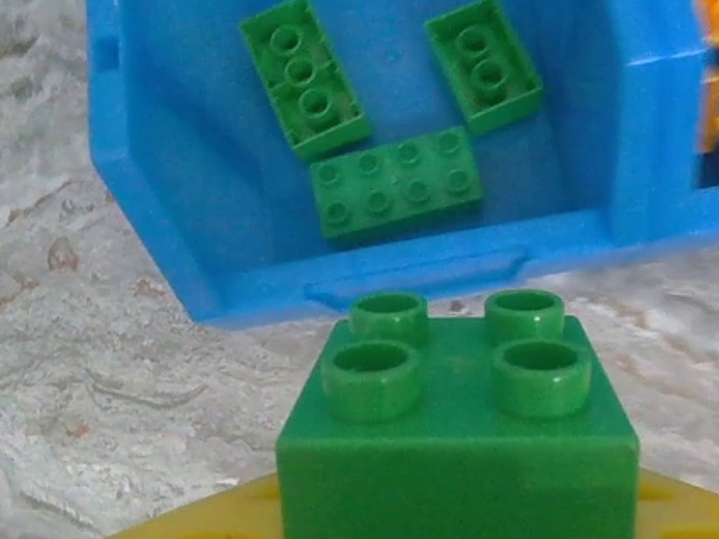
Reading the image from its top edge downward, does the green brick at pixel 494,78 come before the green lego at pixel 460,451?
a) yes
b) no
a
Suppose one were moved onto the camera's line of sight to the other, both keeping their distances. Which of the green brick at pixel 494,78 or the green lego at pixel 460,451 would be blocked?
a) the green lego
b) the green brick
b
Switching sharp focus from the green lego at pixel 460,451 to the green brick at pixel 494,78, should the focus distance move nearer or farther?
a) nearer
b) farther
b
